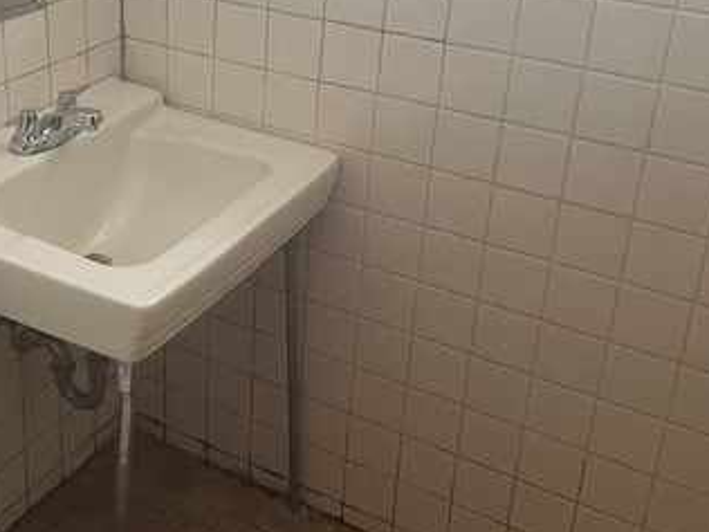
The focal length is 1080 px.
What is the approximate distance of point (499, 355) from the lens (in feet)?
6.32

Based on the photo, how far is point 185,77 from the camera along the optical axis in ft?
6.52

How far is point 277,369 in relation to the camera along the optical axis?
7.15ft

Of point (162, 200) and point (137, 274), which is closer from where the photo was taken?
point (137, 274)

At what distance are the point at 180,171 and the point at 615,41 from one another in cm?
79

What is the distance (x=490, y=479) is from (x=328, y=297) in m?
0.44

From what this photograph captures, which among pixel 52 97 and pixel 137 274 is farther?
pixel 52 97

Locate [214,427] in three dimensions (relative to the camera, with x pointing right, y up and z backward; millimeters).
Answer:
(-301, -343, -2330)

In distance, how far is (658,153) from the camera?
1.66m

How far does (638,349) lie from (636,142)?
1.14 feet

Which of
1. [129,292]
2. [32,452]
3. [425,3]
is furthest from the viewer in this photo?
[32,452]

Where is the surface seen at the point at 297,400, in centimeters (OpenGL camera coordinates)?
(-11, -26, -216)

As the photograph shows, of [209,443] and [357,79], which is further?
[209,443]

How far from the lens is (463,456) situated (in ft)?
6.74

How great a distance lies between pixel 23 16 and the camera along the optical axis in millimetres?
1738

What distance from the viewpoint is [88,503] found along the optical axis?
7.32 feet

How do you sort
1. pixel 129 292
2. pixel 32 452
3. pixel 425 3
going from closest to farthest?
pixel 129 292, pixel 425 3, pixel 32 452

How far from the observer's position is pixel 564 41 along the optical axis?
1.64m

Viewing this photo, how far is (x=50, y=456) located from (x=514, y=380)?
3.14ft

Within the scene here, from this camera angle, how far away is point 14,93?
1.78 m

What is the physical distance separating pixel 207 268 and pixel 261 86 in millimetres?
499

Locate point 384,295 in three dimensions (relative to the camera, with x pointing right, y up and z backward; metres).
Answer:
(0.05, -0.05, -1.98)

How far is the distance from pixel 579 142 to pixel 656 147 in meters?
0.11
